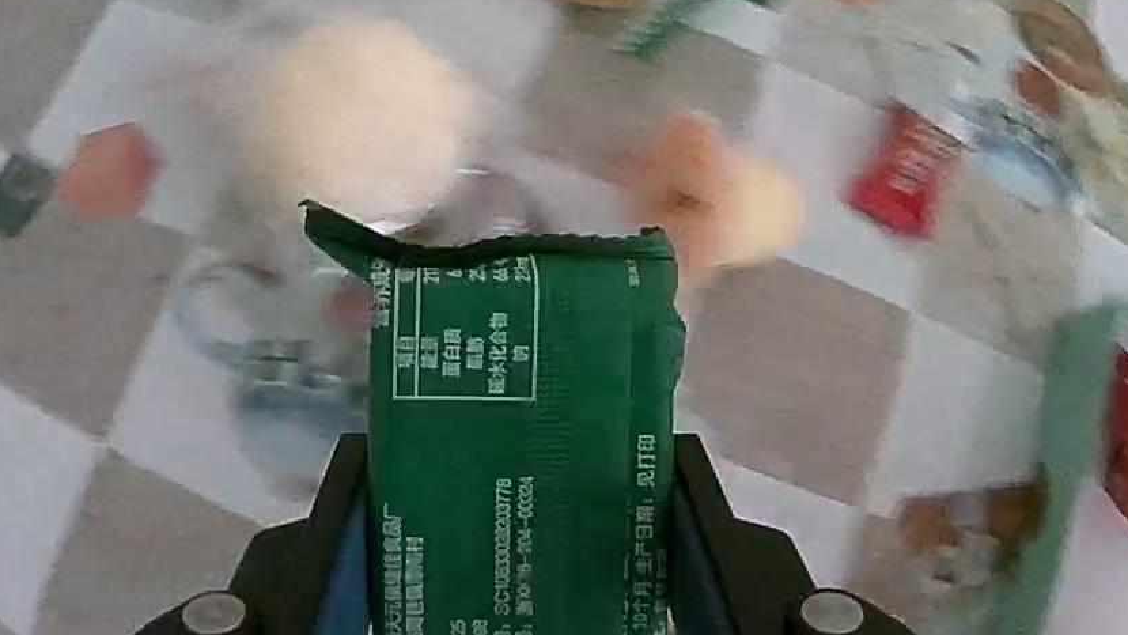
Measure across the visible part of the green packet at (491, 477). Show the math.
Actual size ≈ 3.8 cm
Opposite edges: (365, 480), (674, 474)
Size in the image = √((674 − 365)² + (480 − 474)²) = 309 px
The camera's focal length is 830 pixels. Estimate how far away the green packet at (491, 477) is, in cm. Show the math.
Distance = focal length × actual size / size in the image = 830 × 3.8 / 309 = 10.2 cm
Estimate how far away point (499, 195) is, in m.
0.23
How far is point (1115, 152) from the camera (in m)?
0.26
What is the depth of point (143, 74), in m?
0.23
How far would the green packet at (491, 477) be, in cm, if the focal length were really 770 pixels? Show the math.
Distance = focal length × actual size / size in the image = 770 × 3.8 / 309 = 9.5 cm
